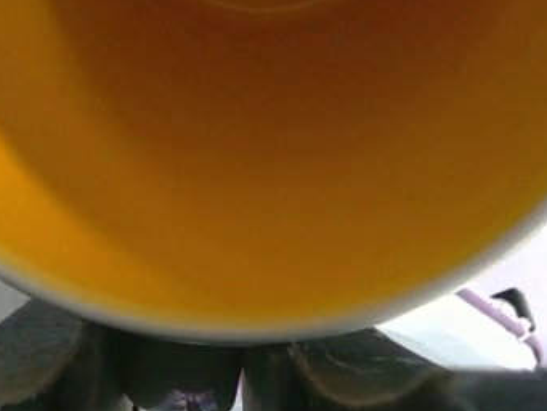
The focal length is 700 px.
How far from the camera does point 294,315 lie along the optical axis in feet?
0.262

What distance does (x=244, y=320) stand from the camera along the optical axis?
0.257 feet

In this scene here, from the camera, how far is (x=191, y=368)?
108mm

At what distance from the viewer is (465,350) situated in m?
0.438

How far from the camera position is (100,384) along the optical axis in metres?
0.090

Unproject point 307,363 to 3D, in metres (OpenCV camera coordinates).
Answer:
(0.003, 0.016, 0.074)

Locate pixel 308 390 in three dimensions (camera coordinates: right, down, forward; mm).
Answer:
(3, 16, 64)

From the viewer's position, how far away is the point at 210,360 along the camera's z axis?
4.23 inches

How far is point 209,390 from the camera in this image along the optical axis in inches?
4.35

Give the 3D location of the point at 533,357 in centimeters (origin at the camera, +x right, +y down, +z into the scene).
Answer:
(17.3, 10.1, 50.0)

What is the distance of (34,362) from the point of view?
0.073 m

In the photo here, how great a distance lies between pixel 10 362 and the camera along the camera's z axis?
73 millimetres
